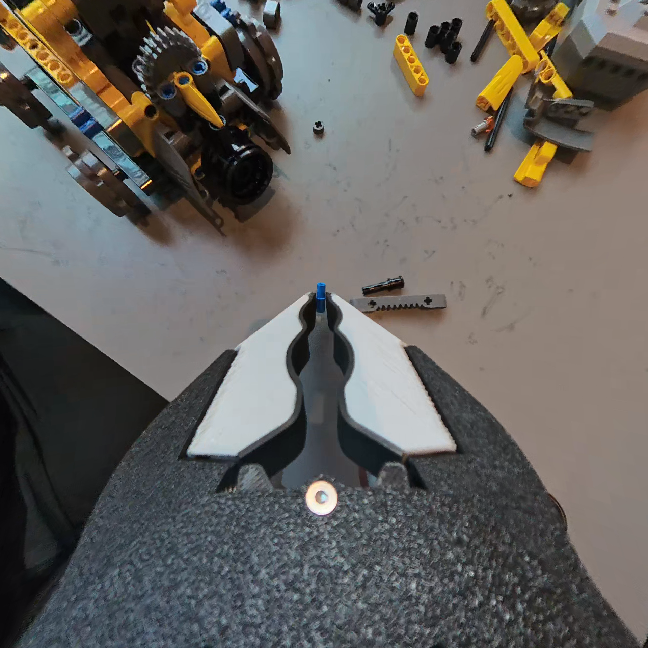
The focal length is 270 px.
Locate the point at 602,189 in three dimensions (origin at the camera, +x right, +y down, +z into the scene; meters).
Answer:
(0.177, -0.085, 0.173)

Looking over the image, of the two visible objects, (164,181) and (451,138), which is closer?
(164,181)

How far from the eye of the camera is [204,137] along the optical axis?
131 mm

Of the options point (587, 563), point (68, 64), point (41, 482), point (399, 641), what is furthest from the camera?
point (41, 482)

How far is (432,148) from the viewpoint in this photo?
176 millimetres

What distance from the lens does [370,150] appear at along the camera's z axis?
0.176 meters

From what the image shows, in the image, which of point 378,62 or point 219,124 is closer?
point 219,124

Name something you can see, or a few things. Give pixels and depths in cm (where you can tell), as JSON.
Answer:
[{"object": "grey toothed rack", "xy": [399, 303], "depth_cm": 15.6}, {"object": "black pin", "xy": [382, 284], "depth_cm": 16.0}, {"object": "grey block", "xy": [596, 62], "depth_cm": 16.1}, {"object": "small blue pin", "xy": [320, 293]}, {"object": "grey table", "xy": [496, 358], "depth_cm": 16.0}, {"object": "yellow toy vehicle", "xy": [140, 105], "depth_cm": 11.7}]

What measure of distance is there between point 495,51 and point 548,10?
4.6cm

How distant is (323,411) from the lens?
0.511ft

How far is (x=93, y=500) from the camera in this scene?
0.242 m

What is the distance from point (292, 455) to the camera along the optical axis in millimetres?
74

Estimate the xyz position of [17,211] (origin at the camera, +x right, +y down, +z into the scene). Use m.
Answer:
(-0.189, -0.069, 0.168)

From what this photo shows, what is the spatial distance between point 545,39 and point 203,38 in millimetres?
221

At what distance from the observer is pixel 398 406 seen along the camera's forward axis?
75 millimetres

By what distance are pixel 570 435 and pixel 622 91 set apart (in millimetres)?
212

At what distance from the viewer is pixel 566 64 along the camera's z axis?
6.66 inches

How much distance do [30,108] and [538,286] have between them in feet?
1.021
